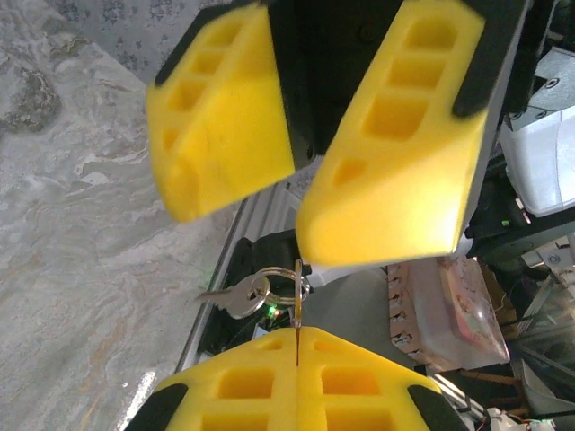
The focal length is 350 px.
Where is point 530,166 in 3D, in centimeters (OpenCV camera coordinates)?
(17.6, -3.5, 25.1)

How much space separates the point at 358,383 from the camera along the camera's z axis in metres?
0.071

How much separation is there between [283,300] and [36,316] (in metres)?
0.253

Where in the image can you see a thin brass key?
[296,310]

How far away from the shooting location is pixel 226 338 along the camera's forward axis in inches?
18.52

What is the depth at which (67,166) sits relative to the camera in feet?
1.414

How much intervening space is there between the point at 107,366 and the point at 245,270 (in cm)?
21.5

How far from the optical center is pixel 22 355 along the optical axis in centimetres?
32.1

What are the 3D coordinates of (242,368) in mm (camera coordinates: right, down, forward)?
(-9, 31, 71)

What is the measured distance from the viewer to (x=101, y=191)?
17.59 inches

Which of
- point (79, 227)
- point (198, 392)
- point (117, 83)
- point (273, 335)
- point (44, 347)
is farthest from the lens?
point (117, 83)

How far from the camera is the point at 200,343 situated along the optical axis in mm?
448

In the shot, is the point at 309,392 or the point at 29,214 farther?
the point at 29,214

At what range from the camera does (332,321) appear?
629mm

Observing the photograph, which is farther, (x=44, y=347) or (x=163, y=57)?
(x=163, y=57)

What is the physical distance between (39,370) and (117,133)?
12.56 inches

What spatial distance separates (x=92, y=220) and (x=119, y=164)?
0.318ft

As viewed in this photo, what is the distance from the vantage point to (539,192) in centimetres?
27.9

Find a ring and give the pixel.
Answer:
(283, 289)
